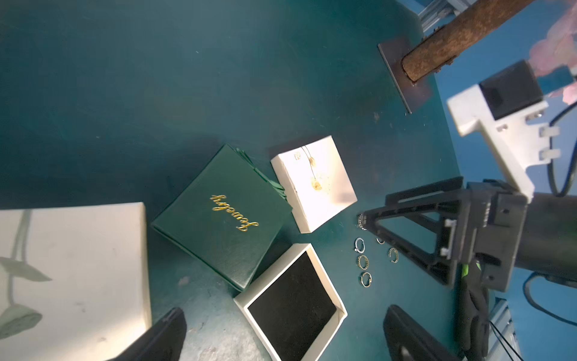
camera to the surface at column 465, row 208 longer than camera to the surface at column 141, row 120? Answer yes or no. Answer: No.
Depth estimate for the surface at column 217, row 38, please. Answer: Roughly 221 mm.
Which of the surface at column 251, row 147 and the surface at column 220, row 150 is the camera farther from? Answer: The surface at column 251, row 147.
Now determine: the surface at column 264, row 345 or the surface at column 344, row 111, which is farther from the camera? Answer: The surface at column 344, row 111.
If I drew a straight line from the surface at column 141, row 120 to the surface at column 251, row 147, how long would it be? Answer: Roughly 99 mm.
